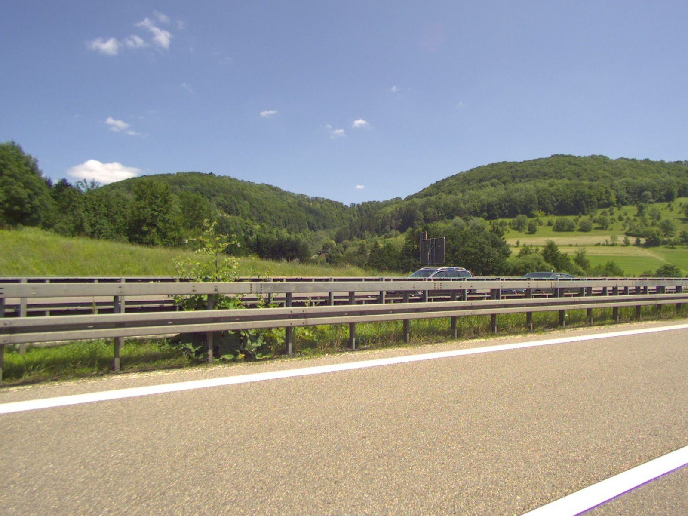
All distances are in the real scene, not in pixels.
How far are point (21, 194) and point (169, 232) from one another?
1726 cm

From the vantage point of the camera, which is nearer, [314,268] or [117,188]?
[314,268]

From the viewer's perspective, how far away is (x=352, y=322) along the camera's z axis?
8.84 metres

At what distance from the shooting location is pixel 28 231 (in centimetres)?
2649

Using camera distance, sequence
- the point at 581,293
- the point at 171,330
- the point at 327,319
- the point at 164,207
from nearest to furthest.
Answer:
1. the point at 171,330
2. the point at 327,319
3. the point at 581,293
4. the point at 164,207

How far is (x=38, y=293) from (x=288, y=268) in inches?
1052

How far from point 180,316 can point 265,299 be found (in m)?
2.36

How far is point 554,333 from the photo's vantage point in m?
9.20

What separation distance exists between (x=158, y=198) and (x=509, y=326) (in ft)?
189

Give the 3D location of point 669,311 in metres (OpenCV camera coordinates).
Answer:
(10.97, 1.75, 14.49)

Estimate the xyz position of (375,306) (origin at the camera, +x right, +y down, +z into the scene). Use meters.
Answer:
(0.58, 0.88, 7.88)

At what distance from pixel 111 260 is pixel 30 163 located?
3161 centimetres

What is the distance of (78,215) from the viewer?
157ft

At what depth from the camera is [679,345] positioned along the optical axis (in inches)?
319

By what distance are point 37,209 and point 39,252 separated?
26411 millimetres

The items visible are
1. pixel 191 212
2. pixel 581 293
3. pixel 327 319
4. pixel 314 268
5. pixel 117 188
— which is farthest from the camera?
pixel 191 212

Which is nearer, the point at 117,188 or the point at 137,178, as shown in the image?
the point at 117,188

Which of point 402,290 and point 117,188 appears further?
point 117,188

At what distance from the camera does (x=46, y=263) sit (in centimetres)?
2359

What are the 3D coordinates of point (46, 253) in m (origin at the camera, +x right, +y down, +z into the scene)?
(-17.46, -0.22, 24.49)

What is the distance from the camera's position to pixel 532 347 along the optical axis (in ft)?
25.1

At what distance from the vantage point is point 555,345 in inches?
308

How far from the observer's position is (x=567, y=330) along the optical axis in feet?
31.9
